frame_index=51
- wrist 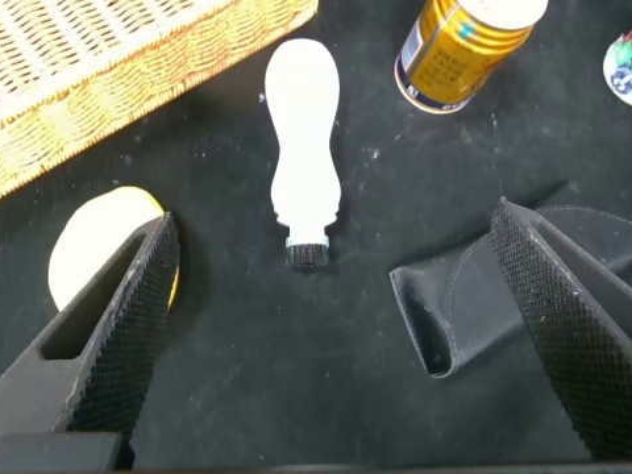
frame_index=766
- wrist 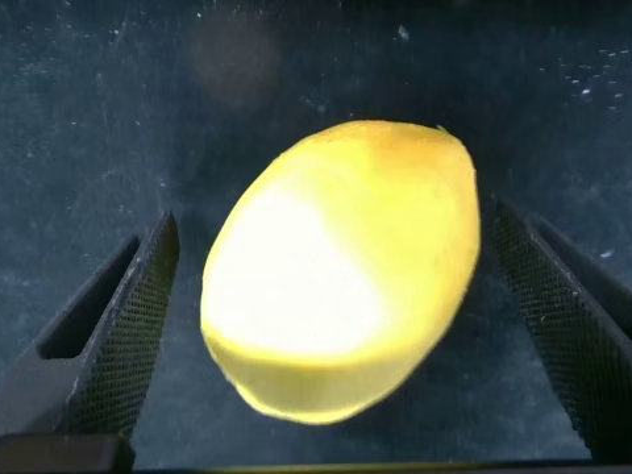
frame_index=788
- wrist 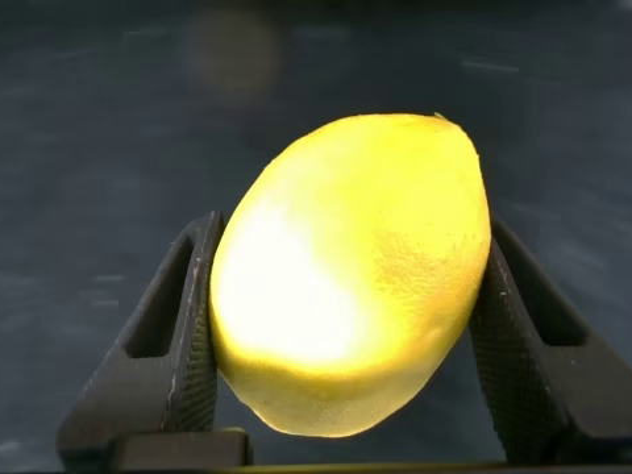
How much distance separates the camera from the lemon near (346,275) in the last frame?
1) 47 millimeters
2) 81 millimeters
2)
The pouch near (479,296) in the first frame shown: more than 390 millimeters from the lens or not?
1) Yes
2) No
2)
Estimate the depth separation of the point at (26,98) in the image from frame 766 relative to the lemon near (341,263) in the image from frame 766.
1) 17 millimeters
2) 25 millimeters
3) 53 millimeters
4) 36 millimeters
4)
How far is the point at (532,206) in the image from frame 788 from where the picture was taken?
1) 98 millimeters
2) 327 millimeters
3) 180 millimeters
3)
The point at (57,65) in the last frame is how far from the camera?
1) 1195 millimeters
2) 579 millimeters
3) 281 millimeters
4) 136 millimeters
4)
